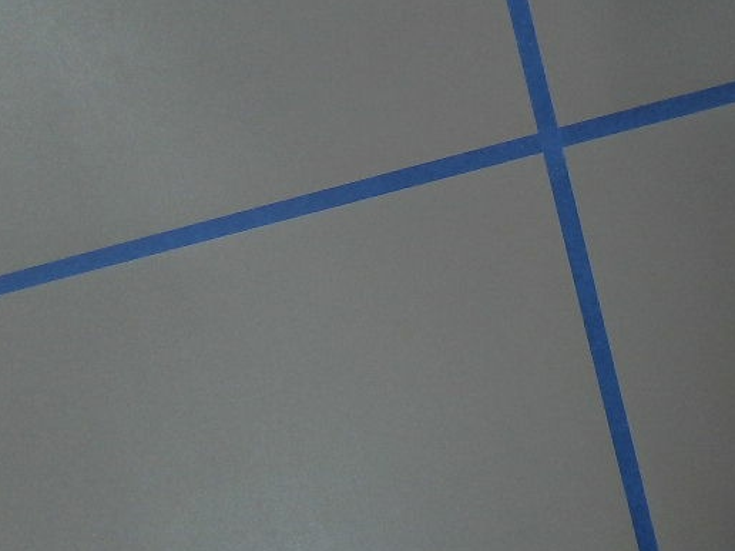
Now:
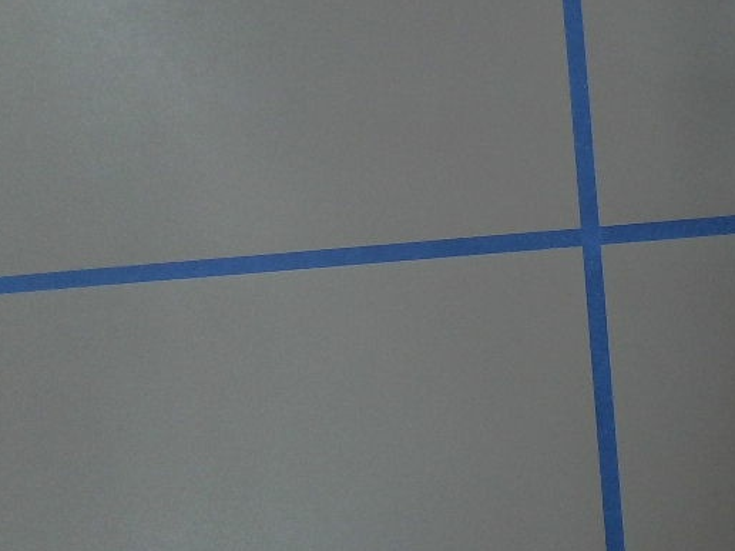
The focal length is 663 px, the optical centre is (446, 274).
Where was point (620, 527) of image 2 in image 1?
[628, 439]
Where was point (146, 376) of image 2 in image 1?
[108, 370]
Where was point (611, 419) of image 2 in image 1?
[602, 330]
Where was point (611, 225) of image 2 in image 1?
[569, 125]
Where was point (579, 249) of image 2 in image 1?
[540, 157]
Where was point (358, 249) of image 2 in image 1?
[304, 198]
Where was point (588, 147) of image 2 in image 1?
[533, 42]
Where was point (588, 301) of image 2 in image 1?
[559, 210]
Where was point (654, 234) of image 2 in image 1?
[617, 126]
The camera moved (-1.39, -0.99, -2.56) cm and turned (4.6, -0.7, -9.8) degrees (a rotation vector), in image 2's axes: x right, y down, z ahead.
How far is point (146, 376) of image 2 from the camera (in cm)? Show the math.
Same point in image 1: (108, 370)
Lens distortion: small
Corrected for the turn = (108, 370) rotated by (-4.6, 0.7, 9.8) degrees = (98, 365)
Shift in x = 98 − 146 = -48 px
Pixels from centre = 98 − 446 = -348 px
Depth = (focal length × move right − pixels from centre × move ahead) / shift = (663 × (-1.39) − (-348) × (-2.56)) / (-48) = (-921.57 − 890.88) / (-48) = -1812.45 / (-48) = 37.8 cm
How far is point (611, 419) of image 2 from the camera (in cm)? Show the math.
Same point in image 1: (602, 330)
Lens distortion: small
Corrected for the turn = (602, 330) rotated by (-4.6, 0.7, 9.8) degrees = (596, 411)
Shift in x = 596 − 611 = -15 px
Pixels from centre = 596 − 446 = 150 px
Depth = (focal length × move right − pixels from centre × move ahead) / shift = (663 × (-1.39) − 150 × (-2.56)) / (-15) = (-921.57 − (-384)) / (-15) = -537.57 / (-15) = 35.8 cm
